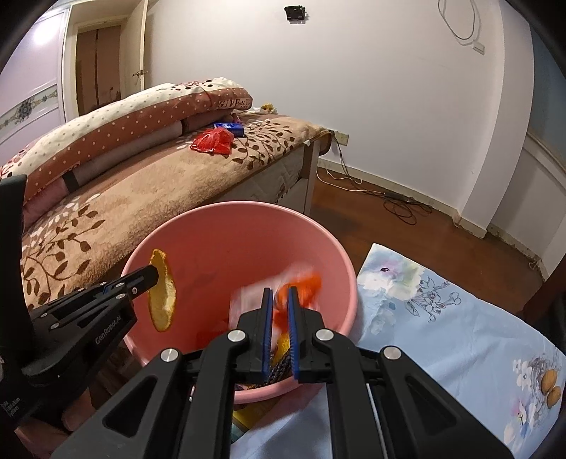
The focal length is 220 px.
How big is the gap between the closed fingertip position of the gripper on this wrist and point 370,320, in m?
0.103

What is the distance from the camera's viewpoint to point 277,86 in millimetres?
1384

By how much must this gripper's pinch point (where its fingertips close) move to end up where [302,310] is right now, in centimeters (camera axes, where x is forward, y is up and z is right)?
(-3.0, 0.3, 0.9)

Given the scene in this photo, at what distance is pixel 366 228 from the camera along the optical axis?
1.120 m

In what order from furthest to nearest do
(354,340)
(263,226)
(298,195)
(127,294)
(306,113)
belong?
(306,113) → (298,195) → (263,226) → (354,340) → (127,294)

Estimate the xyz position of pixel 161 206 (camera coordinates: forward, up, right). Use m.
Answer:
(0.299, 0.051, -0.186)

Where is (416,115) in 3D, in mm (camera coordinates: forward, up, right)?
(1058, 823, 889)

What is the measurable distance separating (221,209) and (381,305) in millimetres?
211

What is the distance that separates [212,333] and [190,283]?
10.5cm

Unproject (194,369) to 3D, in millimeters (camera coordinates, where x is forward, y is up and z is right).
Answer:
(64, -47, -32)

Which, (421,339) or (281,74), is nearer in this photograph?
(421,339)

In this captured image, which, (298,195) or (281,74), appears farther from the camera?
(281,74)

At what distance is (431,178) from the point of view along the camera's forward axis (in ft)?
4.097

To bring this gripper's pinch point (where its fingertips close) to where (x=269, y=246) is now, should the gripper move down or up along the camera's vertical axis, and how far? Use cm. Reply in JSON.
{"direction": "up", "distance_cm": 2.7}

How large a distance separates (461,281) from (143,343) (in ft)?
4.336

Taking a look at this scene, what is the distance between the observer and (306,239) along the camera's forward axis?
0.243m

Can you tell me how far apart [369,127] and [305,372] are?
5.224ft

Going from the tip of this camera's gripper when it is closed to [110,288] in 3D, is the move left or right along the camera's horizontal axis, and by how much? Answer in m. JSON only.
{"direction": "left", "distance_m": 0.126}

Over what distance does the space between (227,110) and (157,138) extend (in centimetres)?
27.5

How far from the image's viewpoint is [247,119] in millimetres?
685

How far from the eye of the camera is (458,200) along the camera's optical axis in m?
1.200

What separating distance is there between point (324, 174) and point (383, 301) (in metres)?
1.466

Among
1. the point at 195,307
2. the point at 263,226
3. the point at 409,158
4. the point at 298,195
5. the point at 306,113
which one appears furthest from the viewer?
the point at 306,113

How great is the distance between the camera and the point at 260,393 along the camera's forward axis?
10.7 cm

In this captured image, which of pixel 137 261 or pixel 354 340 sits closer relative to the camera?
pixel 354 340

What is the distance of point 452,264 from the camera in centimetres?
94.8

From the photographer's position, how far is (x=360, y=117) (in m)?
1.269
